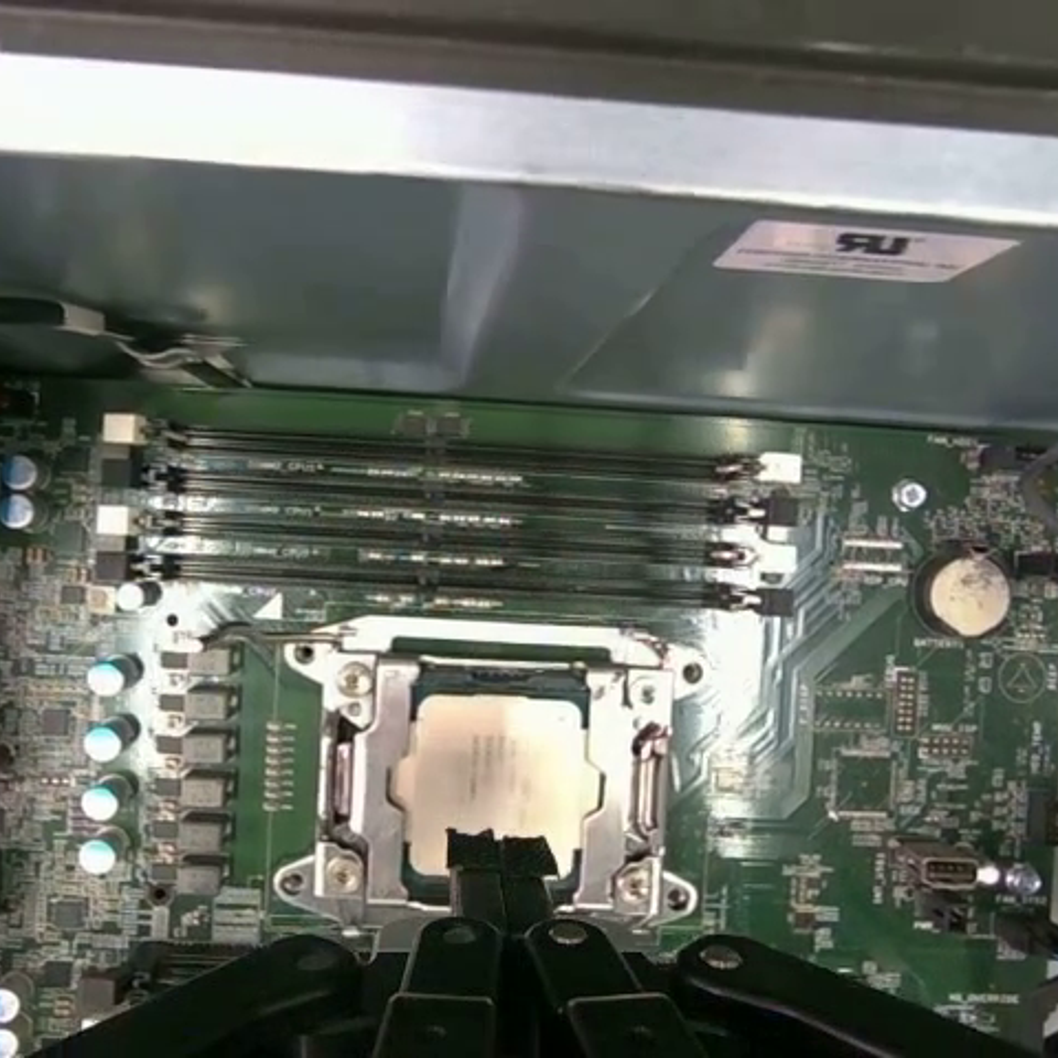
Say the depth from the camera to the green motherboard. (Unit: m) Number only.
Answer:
0.212
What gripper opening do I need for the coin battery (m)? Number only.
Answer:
0.024
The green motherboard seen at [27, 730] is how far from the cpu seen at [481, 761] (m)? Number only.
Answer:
0.111
